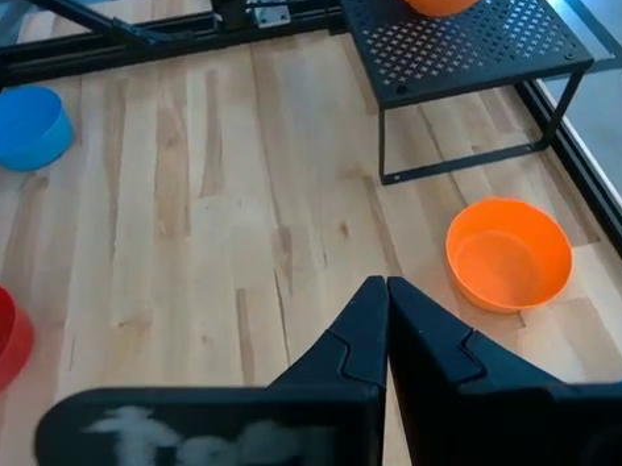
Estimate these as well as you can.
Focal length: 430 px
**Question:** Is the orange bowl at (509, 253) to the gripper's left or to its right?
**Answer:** Right.

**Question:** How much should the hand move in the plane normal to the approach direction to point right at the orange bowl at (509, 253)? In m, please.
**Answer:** Right: 0.155m; down: 0.132m.

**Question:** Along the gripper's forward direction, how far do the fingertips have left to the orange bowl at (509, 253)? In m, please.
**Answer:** 0.322m.

